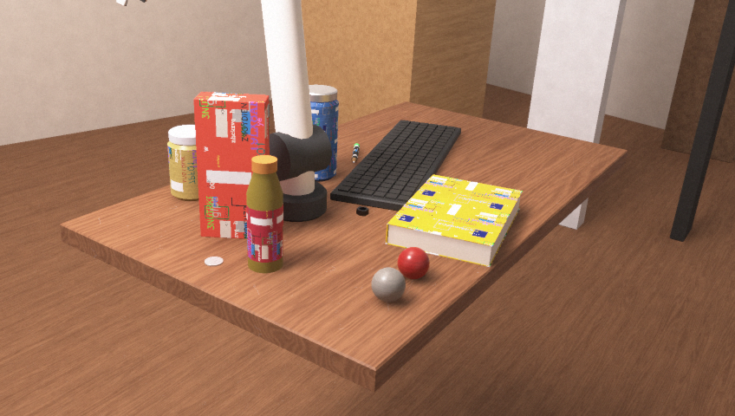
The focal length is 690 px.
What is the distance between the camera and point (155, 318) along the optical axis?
204.3cm

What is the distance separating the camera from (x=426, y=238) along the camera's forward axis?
0.913 meters

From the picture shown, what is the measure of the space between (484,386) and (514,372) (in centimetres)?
11.5

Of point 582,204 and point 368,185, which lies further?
point 582,204

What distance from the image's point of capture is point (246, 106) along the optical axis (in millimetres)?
856

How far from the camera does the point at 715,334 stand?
2.112m

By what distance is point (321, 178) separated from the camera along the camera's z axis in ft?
3.704

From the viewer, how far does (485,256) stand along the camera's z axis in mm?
890

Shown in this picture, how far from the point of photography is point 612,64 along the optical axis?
8.373 feet

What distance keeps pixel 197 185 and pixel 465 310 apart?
1326mm

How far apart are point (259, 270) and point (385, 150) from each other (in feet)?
1.559

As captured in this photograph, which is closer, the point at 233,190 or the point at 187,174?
the point at 233,190

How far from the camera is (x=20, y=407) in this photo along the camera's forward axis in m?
1.663

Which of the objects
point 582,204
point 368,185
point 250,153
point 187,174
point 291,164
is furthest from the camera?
point 582,204

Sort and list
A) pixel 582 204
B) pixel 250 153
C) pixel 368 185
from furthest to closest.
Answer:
pixel 582 204
pixel 368 185
pixel 250 153

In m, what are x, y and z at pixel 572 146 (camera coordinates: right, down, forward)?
(0.410, -0.122, 1.377)

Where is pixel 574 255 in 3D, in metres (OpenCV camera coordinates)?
(0.770, 0.176, 2.564)

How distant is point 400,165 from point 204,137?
404 mm

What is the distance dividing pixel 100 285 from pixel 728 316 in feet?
6.611

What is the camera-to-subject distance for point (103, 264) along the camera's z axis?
2.322m

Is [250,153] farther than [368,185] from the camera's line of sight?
No

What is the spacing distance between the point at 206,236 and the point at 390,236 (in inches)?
9.77

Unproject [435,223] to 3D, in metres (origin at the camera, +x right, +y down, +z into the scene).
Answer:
(0.092, 0.021, 0.934)
